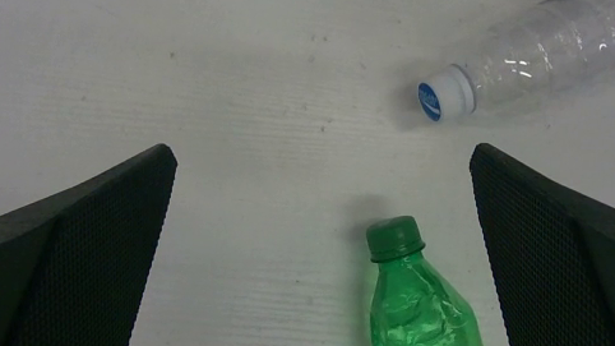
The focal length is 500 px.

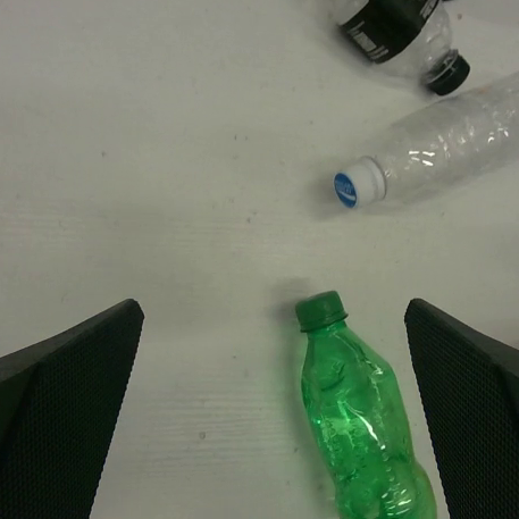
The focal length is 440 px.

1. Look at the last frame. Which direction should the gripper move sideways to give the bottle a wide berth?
left
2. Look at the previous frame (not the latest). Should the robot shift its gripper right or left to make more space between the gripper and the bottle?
left
